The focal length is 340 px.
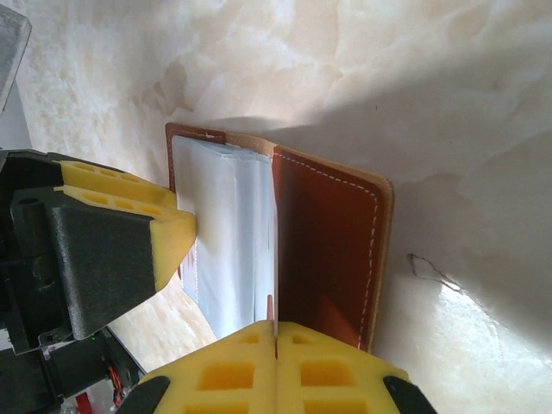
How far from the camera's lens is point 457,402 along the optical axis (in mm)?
106

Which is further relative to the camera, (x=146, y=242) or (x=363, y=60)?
(x=146, y=242)

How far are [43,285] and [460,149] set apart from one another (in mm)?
151

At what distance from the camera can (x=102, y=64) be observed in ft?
0.845

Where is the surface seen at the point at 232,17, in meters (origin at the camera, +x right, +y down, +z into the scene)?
(-0.018, -0.081, 0.141)

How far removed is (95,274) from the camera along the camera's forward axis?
133mm

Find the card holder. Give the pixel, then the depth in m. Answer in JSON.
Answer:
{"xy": [328, 242], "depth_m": 0.116}

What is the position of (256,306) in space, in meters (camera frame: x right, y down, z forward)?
(-0.009, 0.043, 0.151)

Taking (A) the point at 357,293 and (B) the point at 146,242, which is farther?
(B) the point at 146,242

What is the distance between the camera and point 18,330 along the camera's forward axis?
0.423ft

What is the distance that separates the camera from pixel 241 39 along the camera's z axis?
14.0 cm

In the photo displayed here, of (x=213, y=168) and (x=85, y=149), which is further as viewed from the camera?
(x=85, y=149)

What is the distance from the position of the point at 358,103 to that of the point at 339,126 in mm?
10

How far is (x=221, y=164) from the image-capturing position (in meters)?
0.145

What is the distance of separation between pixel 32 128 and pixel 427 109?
2.035 feet

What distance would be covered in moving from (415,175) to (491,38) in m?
0.038

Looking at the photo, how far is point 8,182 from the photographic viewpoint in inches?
5.58

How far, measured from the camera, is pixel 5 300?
12.3cm
